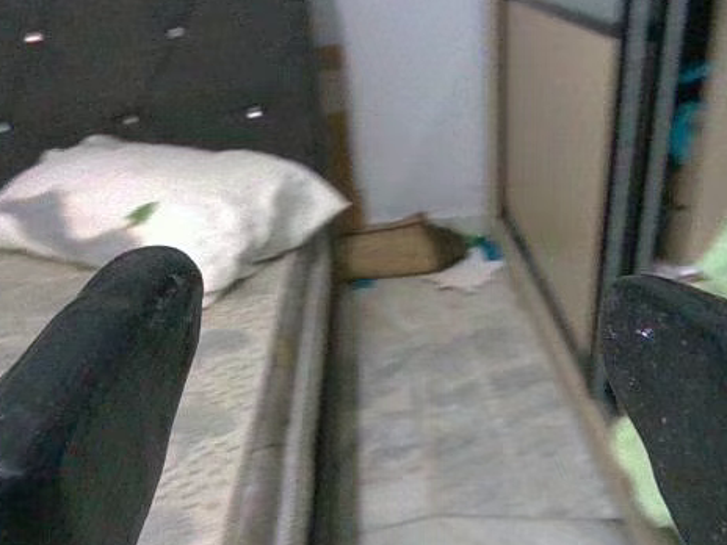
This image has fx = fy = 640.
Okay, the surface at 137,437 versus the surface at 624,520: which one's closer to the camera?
the surface at 137,437
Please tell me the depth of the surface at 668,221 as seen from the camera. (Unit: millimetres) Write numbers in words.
one thousand eleven millimetres
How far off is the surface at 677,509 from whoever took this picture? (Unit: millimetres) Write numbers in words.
eighty-four millimetres
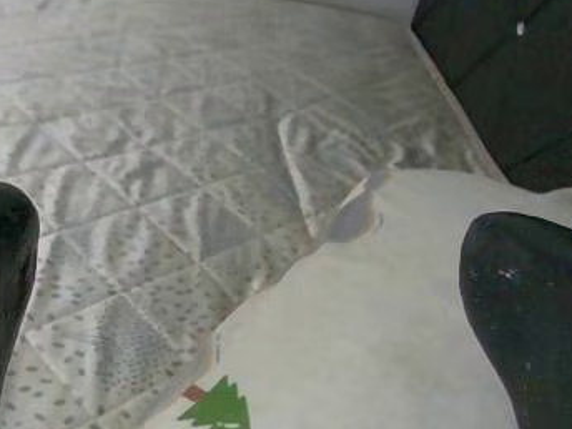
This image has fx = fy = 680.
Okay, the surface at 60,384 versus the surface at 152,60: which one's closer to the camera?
the surface at 60,384
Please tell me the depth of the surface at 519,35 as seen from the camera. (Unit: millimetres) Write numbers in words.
one thousand fourteen millimetres
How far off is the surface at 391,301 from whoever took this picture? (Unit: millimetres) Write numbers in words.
four hundred fifty-seven millimetres
